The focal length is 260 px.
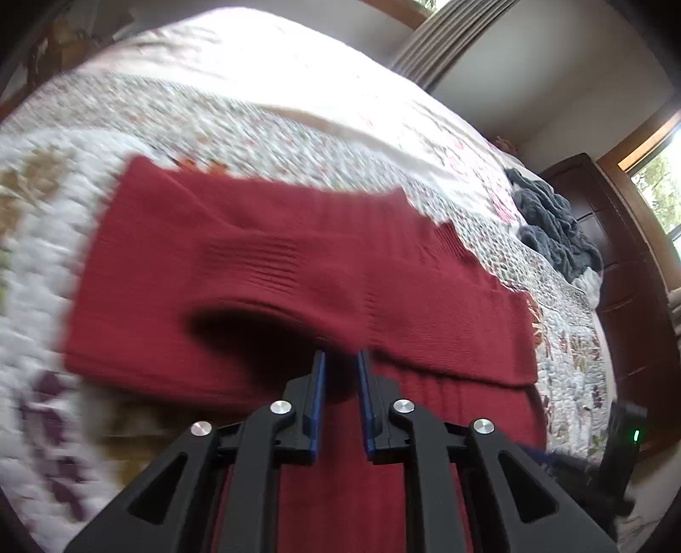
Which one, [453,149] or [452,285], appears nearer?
[452,285]

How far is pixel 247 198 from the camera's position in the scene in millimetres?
212

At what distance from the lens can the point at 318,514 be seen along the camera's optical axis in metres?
0.117

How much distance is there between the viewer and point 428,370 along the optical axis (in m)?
0.218

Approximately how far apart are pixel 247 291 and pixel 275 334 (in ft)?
0.086

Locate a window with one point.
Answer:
[662, 187]

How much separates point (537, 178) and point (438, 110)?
0.649 metres

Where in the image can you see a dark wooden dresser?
[617, 272]

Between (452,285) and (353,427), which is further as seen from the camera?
(452,285)

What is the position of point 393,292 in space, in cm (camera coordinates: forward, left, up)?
(23.8, -4.9, -0.2)

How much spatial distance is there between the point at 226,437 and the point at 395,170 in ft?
1.430

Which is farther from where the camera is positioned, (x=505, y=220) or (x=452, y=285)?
(x=505, y=220)

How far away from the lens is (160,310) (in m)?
0.116

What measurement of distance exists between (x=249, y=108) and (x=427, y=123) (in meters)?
0.619

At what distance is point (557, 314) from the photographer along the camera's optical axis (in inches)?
20.47

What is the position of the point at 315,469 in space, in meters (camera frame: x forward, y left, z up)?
(0.133, 0.015, -0.111)

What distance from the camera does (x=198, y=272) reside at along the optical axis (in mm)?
140

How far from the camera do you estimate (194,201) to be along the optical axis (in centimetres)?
16.4

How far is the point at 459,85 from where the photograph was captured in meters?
1.142
